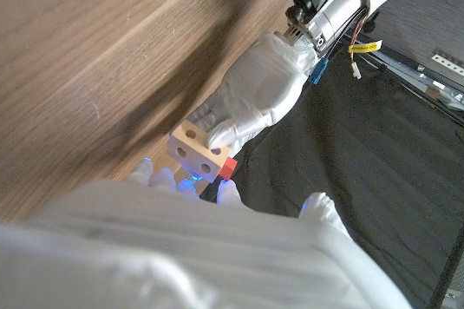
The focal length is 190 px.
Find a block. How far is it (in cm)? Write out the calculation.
Pixel: (203, 161)
Edge pixels: (170, 135), (221, 168)
Apparent size = √((221 - 170)² + (168 - 135)²) = 61 px
Real size ≈ 6.0 cm
Depth = focal length × real size / apparent size = 190 × 6.0 / 61 = 18.7 cm
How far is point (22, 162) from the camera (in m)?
0.16
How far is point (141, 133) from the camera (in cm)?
26.3
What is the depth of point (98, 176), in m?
0.24
